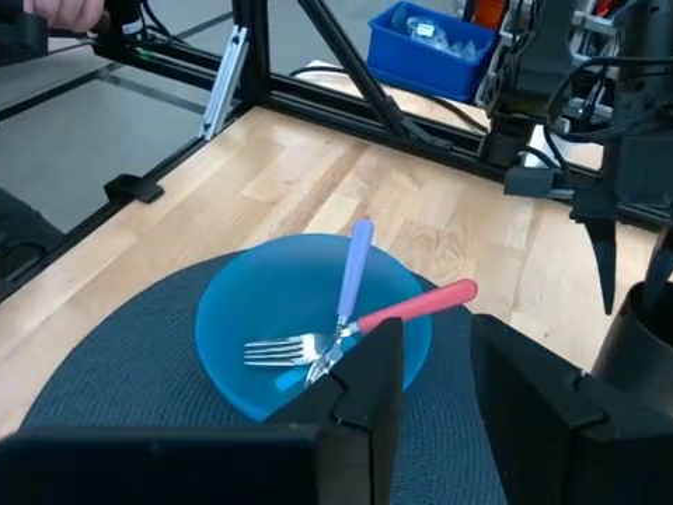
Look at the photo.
Prompt: Would the coral-red-handled utensil at (424, 303) remain out ahead of the end effector after it moves 100 millimetres forward?
a: No b: Yes
Response: b: Yes

Prompt: What left-right and up-down translation of the end effector aligns it with the dark cup at (670, 349), leaving depth alone?
a: 165 millimetres left, then 100 millimetres up b: 165 millimetres left, then 100 millimetres down c: 165 millimetres right, then 100 millimetres down d: 165 millimetres right, then 100 millimetres up
Response: c: 165 millimetres right, then 100 millimetres down

Prompt: How much further along its pointing direction must the tool tip go to reach the level of the dark cup at (670, 349)?
a: 552 millimetres b: 149 millimetres c: 287 millimetres
Response: b: 149 millimetres

Prompt: Is the lavender-handled fork at (348, 286) within a radius of 390 millimetres around the gripper fingertips?
a: No b: Yes
Response: b: Yes

Prompt: Give the fingertip-relative position of the blue bowl at (244, 349), gripper frame.
a: 131 millimetres left, then 147 millimetres down, then 223 millimetres forward b: 131 millimetres right, then 147 millimetres down, then 223 millimetres forward c: 131 millimetres left, then 147 millimetres up, then 223 millimetres forward d: 131 millimetres right, then 147 millimetres up, then 223 millimetres forward
Response: a: 131 millimetres left, then 147 millimetres down, then 223 millimetres forward

